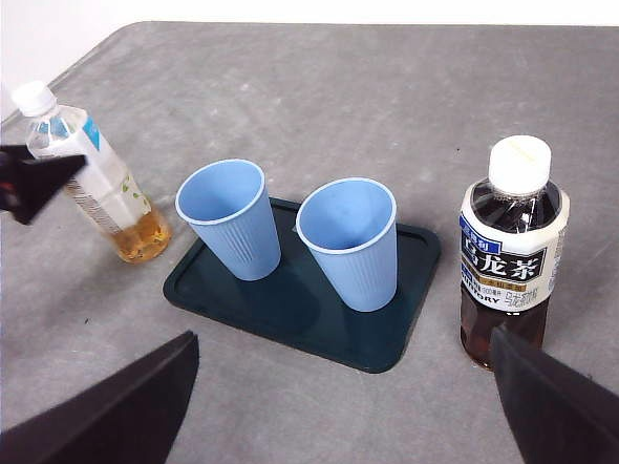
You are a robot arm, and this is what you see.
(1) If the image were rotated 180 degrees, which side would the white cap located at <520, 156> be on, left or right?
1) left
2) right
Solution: 1)
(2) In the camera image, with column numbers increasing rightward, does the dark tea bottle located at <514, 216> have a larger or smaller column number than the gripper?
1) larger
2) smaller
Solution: 1)
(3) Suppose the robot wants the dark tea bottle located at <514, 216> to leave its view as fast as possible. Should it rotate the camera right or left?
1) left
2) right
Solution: 1)
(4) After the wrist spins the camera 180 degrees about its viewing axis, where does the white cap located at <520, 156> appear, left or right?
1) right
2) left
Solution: 2)
